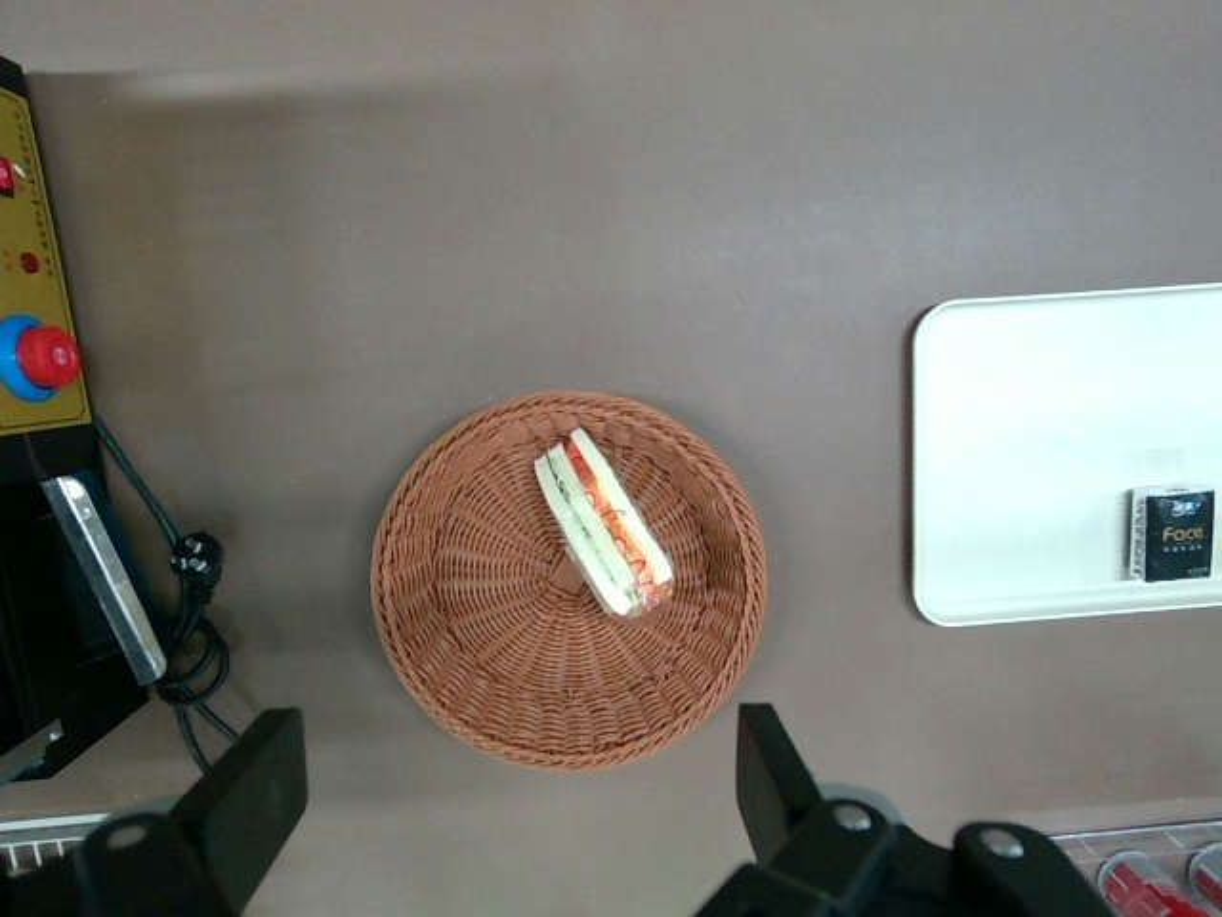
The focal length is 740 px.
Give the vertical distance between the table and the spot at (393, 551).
2.1 inches.
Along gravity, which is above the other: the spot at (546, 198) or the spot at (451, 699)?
The spot at (451, 699).
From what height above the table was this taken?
22.9 inches.
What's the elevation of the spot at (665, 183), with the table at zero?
0.0 inches.
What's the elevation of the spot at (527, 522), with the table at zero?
0.7 inches.
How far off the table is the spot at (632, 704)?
1.0 inches.
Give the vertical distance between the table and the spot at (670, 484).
0.7 inches.
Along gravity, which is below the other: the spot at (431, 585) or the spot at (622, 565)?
The spot at (431, 585).
